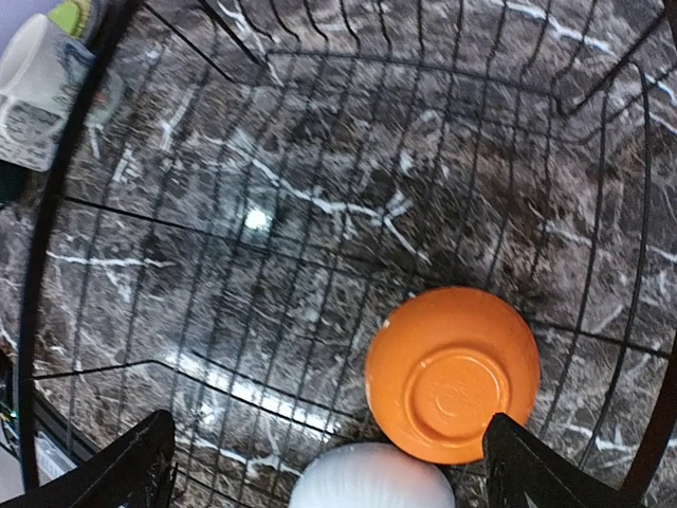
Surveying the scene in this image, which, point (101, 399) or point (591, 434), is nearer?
point (591, 434)

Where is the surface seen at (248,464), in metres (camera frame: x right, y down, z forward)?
(-0.070, 0.181, 0.274)

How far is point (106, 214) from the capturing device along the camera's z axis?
34.1cm

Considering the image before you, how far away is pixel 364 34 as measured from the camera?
288 mm

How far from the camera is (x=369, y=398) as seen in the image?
20.9cm

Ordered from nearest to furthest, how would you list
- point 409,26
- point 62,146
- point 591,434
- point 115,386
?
point 62,146, point 591,434, point 409,26, point 115,386

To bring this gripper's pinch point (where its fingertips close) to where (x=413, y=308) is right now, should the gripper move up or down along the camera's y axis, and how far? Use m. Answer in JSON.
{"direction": "up", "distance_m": 0.020}

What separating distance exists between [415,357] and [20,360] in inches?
9.16

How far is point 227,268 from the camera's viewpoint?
11.64 inches

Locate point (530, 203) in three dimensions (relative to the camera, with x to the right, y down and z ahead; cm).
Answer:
(15.1, -3.8, 24.2)

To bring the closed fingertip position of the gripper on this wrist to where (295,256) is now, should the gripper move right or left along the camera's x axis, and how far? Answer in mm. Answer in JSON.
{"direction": "left", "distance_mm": 26}

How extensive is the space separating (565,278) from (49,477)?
25.73 inches

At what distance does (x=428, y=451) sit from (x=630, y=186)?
0.254 m

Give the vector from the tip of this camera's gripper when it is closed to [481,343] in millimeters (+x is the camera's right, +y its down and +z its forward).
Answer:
(79, -6, 79)

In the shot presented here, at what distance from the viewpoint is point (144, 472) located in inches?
2.93

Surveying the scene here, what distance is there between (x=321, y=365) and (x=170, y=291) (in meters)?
0.152

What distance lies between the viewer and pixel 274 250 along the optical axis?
28.7 cm

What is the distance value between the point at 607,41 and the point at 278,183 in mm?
341

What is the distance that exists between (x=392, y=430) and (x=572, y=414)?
0.498 ft

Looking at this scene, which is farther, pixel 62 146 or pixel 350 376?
pixel 350 376

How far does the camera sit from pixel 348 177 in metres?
0.278

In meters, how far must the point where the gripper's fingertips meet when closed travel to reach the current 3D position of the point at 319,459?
0.157

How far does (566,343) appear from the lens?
0.735 feet

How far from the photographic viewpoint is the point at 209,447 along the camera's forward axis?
0.932 ft

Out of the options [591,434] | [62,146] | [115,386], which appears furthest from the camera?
[115,386]

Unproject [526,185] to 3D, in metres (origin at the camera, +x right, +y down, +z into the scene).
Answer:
(0.150, -0.052, 0.244)
